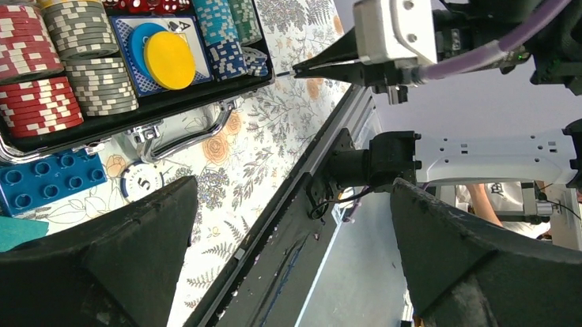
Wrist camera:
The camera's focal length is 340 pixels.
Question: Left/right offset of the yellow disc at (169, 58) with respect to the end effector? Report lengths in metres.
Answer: left by 0.105m

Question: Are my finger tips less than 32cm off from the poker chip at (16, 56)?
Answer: yes

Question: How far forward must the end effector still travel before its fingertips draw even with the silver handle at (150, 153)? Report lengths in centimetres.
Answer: 10.0cm

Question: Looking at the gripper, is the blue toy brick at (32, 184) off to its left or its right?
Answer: left

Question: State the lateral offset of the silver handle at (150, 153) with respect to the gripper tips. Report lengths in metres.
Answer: left by 0.125m

